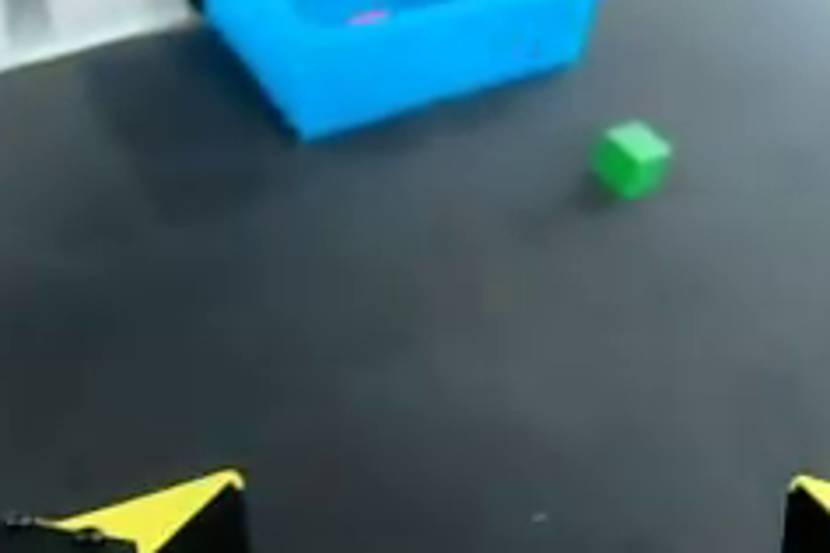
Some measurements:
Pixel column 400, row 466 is 0.0 cm above the table.
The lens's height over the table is 26.8 cm.
